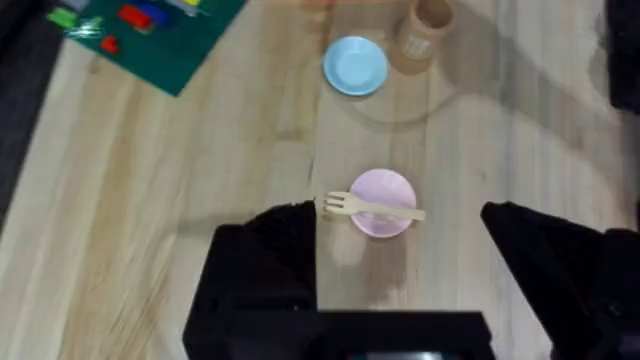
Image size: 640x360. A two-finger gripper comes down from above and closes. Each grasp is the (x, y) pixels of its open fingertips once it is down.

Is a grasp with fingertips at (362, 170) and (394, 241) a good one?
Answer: Yes

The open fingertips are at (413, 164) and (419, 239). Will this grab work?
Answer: No

